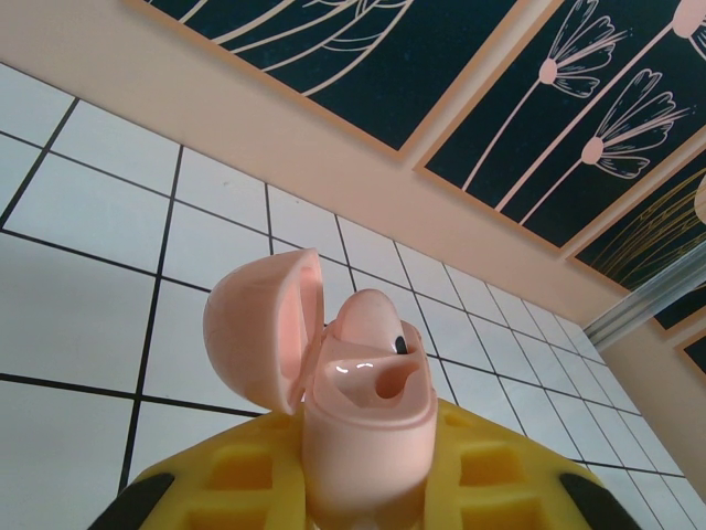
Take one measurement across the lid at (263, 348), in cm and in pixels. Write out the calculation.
Actual span ≈ 2.8 cm
Edges: (263, 258), (263, 406)
Span in pixels = 406 - 258 = 148 px
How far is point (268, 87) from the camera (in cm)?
44.2
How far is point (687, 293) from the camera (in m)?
0.789
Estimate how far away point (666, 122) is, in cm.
56.7
